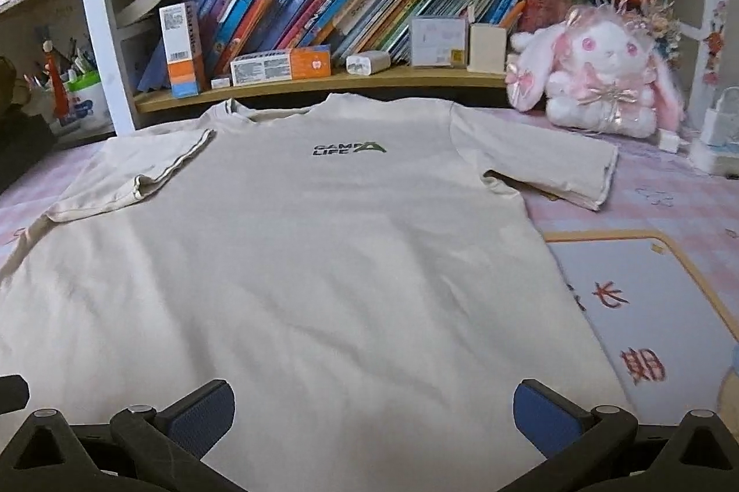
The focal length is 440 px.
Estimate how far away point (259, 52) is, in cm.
57.1
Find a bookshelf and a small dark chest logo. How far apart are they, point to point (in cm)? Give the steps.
Bookshelf: at (407, 77), depth ≈ 55.6 cm
Small dark chest logo: at (361, 145), depth ≈ 44.9 cm
Gap across the image ≈ 14.9 cm
Depth gap = 55.6 − 44.9 = 10.7 cm
Straight-line distance = √(gap across the image² + depth gap²) = √(14.9² + 10.7²) = 18.3 cm
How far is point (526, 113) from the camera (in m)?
0.54
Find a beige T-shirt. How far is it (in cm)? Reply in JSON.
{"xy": [335, 261], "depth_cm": 30.0}
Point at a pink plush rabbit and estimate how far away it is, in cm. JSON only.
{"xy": [604, 77], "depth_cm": 44.2}
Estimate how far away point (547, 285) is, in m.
0.27
